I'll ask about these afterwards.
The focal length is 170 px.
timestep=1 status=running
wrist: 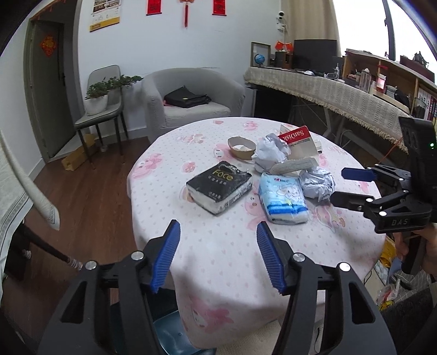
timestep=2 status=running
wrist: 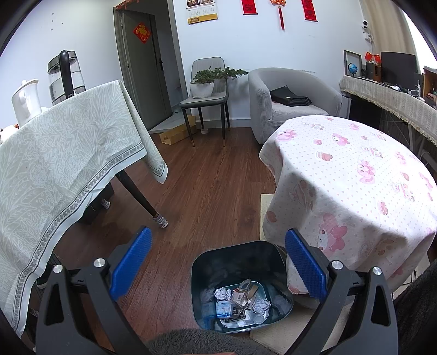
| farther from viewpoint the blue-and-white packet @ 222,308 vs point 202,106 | Point 202,106 |
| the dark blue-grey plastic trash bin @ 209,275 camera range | 46.9cm |
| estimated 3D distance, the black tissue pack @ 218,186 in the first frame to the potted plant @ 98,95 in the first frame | 131.3cm |
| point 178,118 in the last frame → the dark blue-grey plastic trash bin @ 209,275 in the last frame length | 241.6cm |
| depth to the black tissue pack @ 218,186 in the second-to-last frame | 19.9cm |
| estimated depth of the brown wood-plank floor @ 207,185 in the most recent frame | 106.8cm |
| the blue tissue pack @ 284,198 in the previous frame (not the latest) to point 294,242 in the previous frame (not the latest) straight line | 5.4cm |
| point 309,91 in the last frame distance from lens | 116.4cm |
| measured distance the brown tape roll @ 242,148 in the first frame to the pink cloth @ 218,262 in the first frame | 20.4cm |
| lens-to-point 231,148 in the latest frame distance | 141.7cm |
